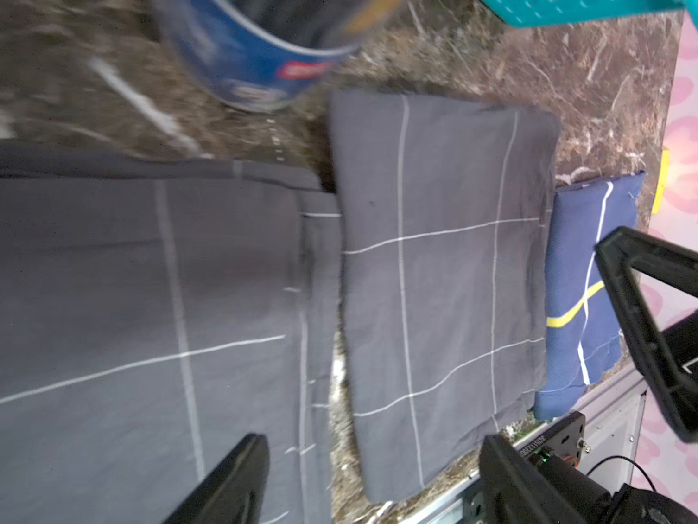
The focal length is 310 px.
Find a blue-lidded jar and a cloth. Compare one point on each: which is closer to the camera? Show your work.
Blue-lidded jar: at (261, 76), depth ~ 10.6 cm
Cloth: at (444, 167), depth ~ 20.0 cm
Depths: 10.6 < 20.0
Answer: blue-lidded jar
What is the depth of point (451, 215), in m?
0.208
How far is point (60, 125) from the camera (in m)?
0.112
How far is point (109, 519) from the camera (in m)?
0.136
